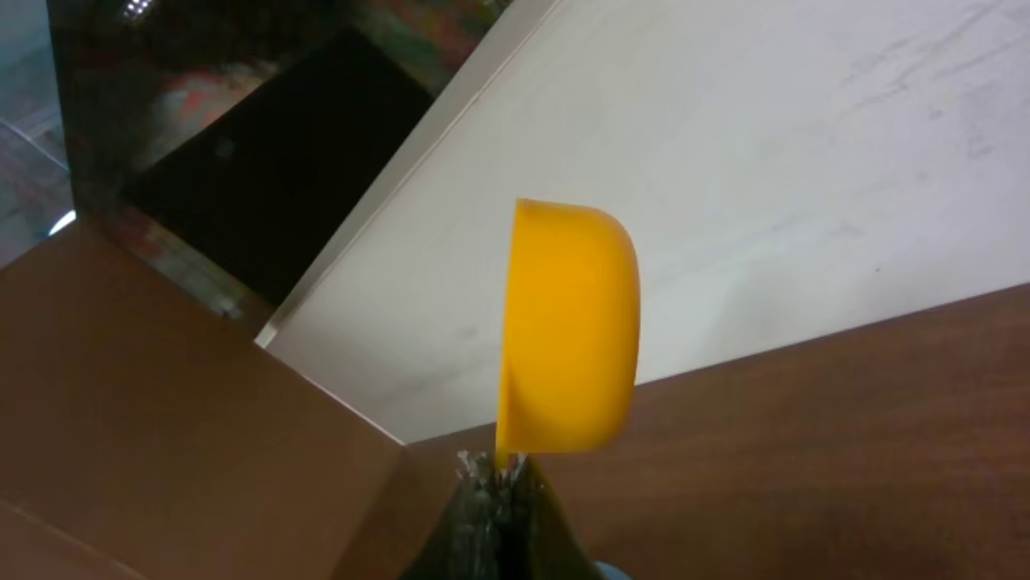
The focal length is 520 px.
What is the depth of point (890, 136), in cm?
33.5
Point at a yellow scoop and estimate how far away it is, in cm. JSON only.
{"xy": [573, 282], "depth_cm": 9.9}
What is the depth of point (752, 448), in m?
0.449
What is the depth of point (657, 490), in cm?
49.7
